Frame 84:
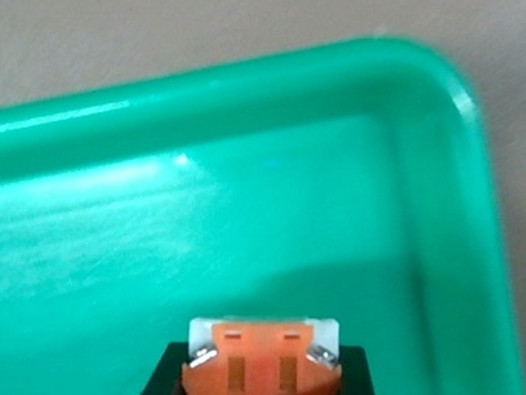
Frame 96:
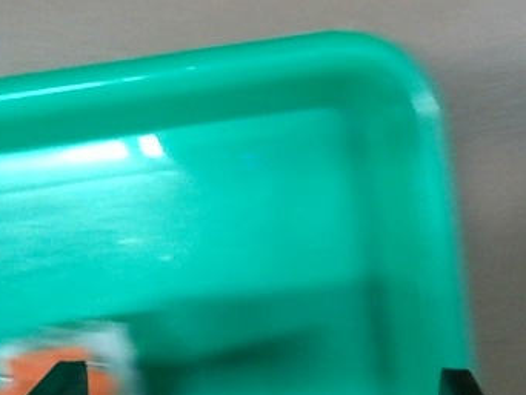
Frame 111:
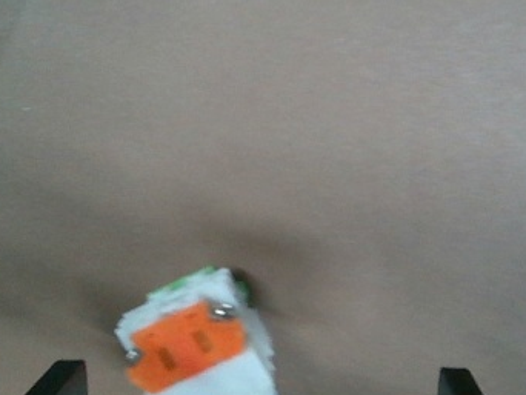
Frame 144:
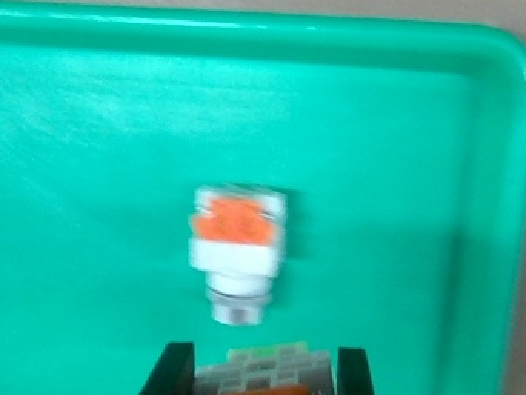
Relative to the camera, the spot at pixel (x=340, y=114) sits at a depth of 27cm.
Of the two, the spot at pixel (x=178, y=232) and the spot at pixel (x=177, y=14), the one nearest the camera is the spot at pixel (x=177, y=14).
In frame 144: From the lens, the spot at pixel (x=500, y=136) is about 25cm away.
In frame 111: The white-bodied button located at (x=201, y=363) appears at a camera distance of 17cm.
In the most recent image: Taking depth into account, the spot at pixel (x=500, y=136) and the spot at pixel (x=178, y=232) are 16cm apart.
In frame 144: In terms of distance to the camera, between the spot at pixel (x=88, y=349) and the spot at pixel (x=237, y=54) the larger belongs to the spot at pixel (x=88, y=349).
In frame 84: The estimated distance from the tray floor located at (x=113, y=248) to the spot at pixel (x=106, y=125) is 5cm.
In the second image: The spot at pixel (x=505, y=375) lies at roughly 21cm from the camera.
